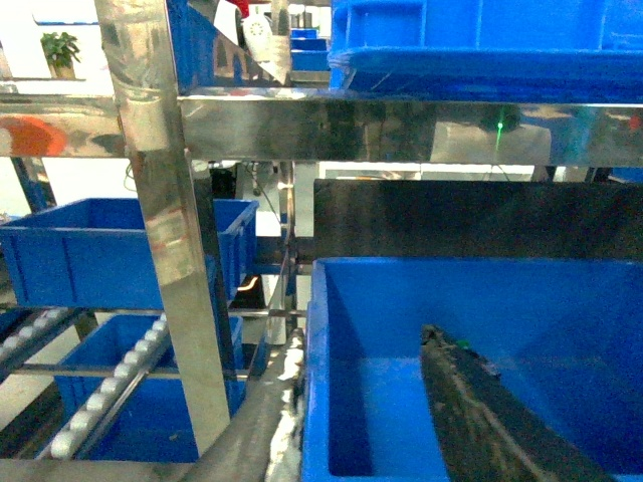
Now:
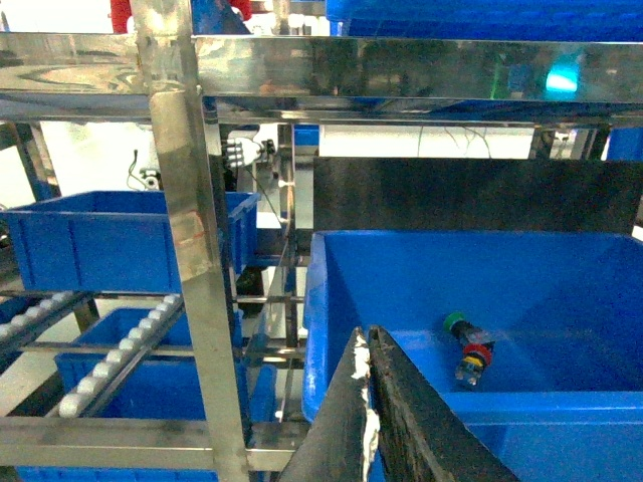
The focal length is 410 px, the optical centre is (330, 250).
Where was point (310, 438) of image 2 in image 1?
on the gripper
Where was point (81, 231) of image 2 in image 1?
[76, 248]
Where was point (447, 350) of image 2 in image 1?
hidden
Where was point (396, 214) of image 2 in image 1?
[400, 240]
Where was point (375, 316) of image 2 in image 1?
[380, 347]
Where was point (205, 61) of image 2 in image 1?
[191, 123]
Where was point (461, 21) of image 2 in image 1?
[477, 78]
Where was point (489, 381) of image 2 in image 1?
hidden
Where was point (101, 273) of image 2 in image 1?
[97, 290]
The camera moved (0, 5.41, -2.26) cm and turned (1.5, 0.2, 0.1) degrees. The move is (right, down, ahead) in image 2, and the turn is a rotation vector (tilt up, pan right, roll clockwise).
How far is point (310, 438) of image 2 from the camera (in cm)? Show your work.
In image 1: it moves with the camera, so can't triangulate
Estimated depth ≈ 6.7 cm
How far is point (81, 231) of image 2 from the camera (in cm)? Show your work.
In image 1: (76, 248)
Lens distortion: small
With the camera's turn undone = (76, 248) rotated by (-1.5, -0.2, -0.1) degrees = (74, 259)
Parallax in y = 259 − 231 = 28 px
Pixels from centre = 259 − 250 = 9 px
Depth = (focal length × move down − pixels from centre × move ahead) / parallax = (410 × 5.41 − 9 × (-2.26)) / 28 = (2218.1 − (-20.34)) / 28 = 2238.44 / 28 = 79.9 cm
